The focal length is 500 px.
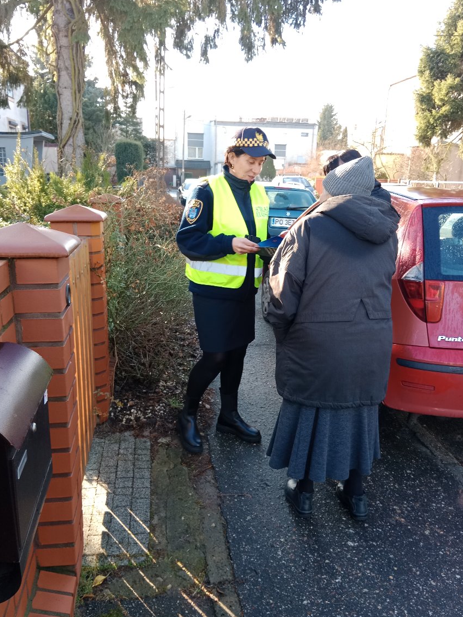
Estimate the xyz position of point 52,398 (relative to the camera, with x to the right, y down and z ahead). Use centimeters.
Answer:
(-65, 33, 183)

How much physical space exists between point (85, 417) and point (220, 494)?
0.87 metres

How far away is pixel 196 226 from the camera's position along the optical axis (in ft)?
9.57

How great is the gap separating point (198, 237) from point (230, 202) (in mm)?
287

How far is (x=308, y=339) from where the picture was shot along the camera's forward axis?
240 centimetres

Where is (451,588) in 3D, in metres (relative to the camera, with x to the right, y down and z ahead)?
(0.99, 1.26, 2.23)

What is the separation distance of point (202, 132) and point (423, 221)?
2278 inches

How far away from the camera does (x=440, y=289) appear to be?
300 centimetres

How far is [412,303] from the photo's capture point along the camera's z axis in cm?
307

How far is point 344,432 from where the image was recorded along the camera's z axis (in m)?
2.50

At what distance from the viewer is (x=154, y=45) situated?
10.5m

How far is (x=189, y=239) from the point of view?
294 cm

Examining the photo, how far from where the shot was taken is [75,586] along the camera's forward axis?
76.8 inches

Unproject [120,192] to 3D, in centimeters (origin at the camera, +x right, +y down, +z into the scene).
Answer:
(-129, -134, 584)

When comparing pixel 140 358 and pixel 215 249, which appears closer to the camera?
pixel 215 249

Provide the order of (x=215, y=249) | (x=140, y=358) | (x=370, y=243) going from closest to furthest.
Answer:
(x=370, y=243), (x=215, y=249), (x=140, y=358)

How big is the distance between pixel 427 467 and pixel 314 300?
5.30 ft

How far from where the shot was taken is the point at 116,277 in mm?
3756

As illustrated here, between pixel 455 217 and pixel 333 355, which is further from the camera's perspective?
pixel 455 217

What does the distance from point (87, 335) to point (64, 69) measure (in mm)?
8797

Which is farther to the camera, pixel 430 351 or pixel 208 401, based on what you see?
pixel 208 401

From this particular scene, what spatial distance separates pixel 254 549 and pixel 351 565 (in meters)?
0.46

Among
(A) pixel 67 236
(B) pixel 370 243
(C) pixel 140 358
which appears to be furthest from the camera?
(C) pixel 140 358
